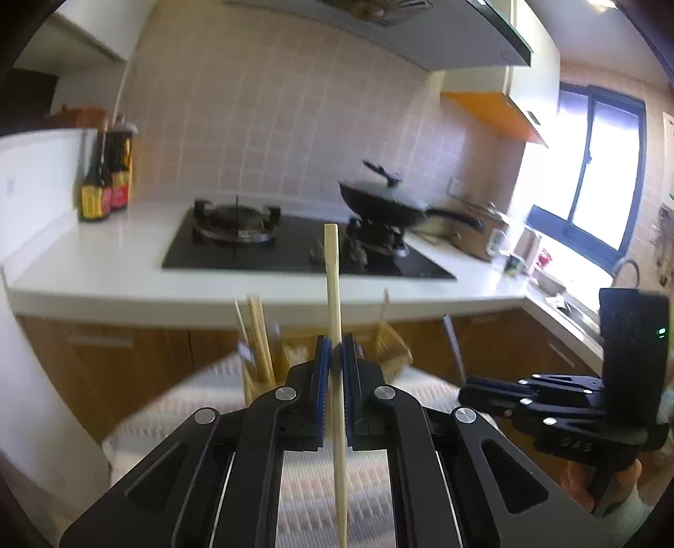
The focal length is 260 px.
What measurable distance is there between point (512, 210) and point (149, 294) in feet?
5.108

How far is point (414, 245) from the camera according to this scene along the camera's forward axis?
92.0 cm

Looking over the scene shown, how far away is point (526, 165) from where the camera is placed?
1.038 metres

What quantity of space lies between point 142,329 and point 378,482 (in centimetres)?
40.8

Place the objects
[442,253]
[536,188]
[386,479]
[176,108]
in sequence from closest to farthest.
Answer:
[386,479] < [176,108] < [442,253] < [536,188]

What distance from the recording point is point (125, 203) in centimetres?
56.4

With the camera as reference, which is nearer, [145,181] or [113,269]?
[113,269]

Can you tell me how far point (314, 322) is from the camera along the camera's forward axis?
0.429 metres

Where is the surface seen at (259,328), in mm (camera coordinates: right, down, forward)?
(-72, 45, 231)

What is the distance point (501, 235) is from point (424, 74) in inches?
31.45

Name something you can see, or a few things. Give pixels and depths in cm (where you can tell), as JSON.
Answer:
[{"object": "window", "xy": [597, 168]}, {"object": "black wok", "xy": [388, 207], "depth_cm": 64.1}, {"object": "pale wooden chopstick", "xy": [333, 287], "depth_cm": 13.4}, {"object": "black gas hob", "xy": [294, 249], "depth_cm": 57.4}, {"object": "white counter", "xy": [105, 261]}, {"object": "striped woven mat", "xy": [210, 387], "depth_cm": 32.8}]

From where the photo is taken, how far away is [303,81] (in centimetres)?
69.4

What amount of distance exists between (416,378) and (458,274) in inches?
17.07

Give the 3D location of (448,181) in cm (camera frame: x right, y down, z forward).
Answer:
(55.7, -48.6, 113.8)

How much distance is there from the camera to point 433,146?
100.8cm

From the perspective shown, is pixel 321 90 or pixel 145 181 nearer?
pixel 145 181

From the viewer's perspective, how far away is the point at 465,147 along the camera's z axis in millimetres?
1070

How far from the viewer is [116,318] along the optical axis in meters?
0.282
